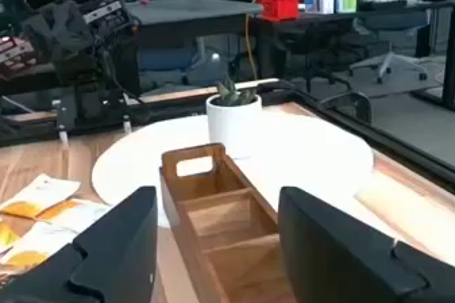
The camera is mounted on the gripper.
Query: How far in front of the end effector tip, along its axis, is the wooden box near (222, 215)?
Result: 25.8 cm
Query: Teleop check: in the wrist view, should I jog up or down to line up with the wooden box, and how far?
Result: 16.3 cm down
